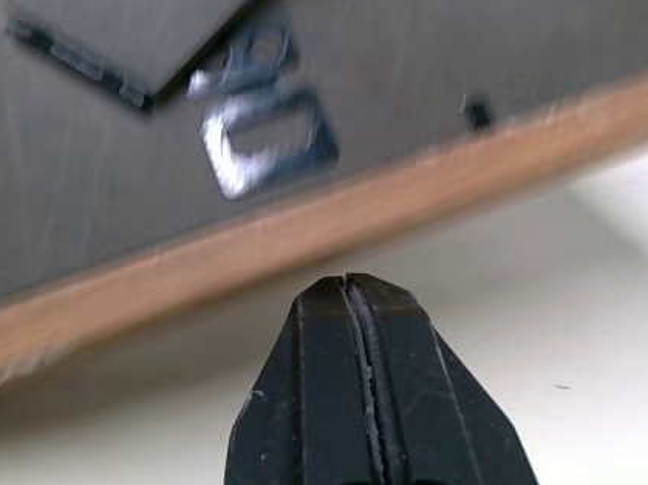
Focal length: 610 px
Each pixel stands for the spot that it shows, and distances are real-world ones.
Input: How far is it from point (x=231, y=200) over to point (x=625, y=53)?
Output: Roughly 8.8 centimetres.
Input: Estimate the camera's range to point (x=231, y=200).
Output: Roughly 11.1 centimetres.
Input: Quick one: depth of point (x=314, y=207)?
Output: Roughly 11.2 centimetres.
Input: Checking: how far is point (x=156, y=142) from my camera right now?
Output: Roughly 11.1 centimetres.
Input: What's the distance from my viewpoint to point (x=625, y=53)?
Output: Roughly 13.0 centimetres.
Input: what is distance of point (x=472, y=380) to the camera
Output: Roughly 11.4 centimetres.
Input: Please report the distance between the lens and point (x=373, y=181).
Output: Roughly 11.5 centimetres.
